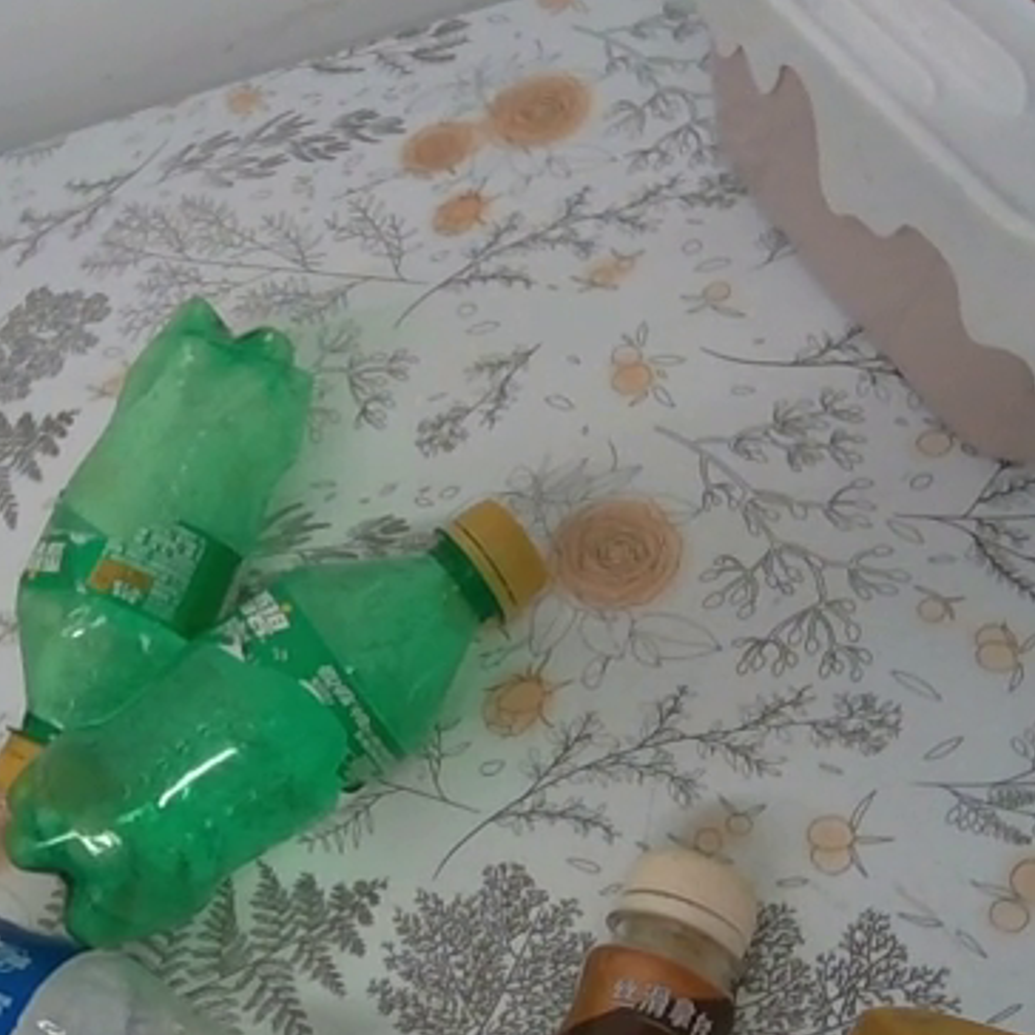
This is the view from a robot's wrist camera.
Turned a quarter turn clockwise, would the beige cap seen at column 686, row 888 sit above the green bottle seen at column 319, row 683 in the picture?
No.
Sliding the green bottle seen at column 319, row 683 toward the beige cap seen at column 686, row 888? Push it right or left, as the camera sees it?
Right.
